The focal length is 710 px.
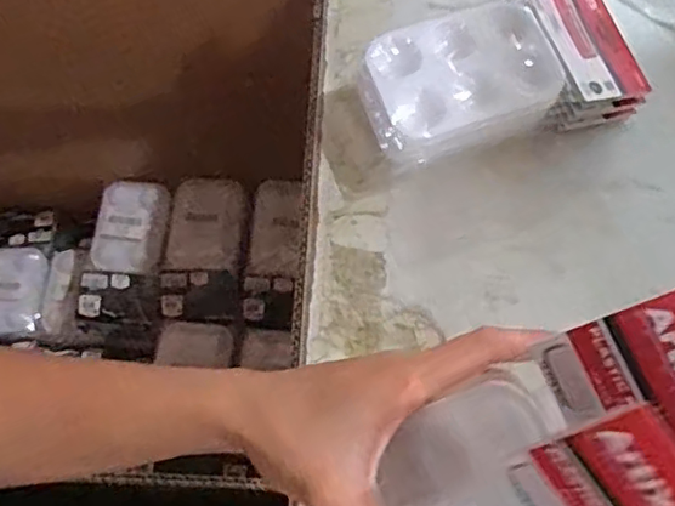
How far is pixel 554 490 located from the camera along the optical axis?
0.212 metres

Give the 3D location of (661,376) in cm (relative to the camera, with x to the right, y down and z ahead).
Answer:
(8.8, 3.4, 19.2)

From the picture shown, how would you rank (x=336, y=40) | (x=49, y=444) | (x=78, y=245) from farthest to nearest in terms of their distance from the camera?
(x=78, y=245), (x=336, y=40), (x=49, y=444)

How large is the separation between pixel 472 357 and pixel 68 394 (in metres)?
0.181

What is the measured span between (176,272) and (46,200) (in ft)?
0.922

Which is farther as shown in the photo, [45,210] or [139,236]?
[45,210]

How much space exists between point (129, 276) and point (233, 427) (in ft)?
2.126

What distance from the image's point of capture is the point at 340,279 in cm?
48.6

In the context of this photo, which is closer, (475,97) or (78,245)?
(475,97)

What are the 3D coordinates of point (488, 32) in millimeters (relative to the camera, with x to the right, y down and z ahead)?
(104, -152, 485)

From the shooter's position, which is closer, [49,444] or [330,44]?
[49,444]

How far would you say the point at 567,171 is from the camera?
0.525m

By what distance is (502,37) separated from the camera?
19.04 inches

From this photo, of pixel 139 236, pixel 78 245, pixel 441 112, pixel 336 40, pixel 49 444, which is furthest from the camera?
pixel 78 245

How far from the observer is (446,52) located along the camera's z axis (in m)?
0.472

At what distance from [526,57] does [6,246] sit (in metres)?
0.832

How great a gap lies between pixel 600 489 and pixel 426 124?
0.991 ft

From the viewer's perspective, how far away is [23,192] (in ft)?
3.358

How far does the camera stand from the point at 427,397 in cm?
28.7

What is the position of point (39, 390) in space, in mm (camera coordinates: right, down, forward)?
(-135, 62, 327)

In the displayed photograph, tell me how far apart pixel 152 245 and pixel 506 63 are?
1.852ft

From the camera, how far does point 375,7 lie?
1.916ft

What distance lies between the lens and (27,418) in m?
0.322
